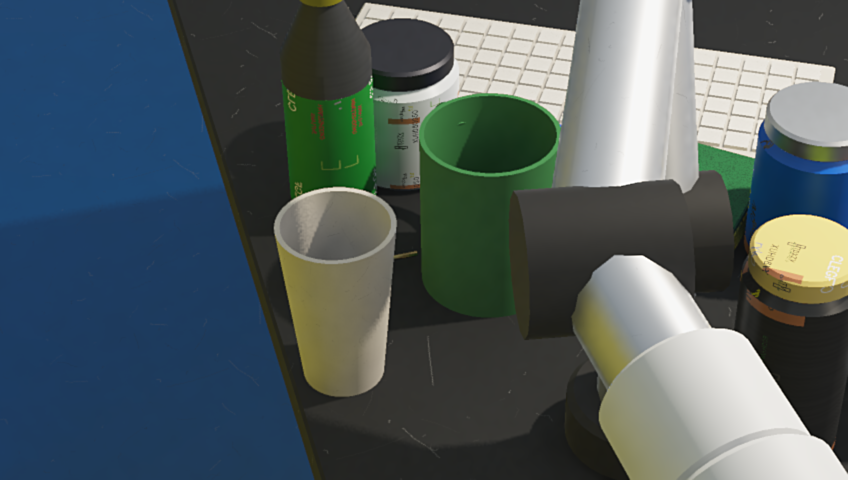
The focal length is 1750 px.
Operator: Could you figure out which of the surface at [28, 271] and the cup located at [338, 289] is farther away? Answer in JSON.
Robot: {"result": "surface at [28, 271]"}
Operator: The jar located at [801, 157] — depth in feet? Answer in JSON.
Robot: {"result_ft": 3.4}
Operator: How far is the mug located at [475, 199] from where the picture was taken in feet? Answer in JSON.
Robot: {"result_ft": 3.4}
Operator: How far away from the viewer does the surface at [211, 182] sit in feet? Answer in JSON.
Robot: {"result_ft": 7.4}
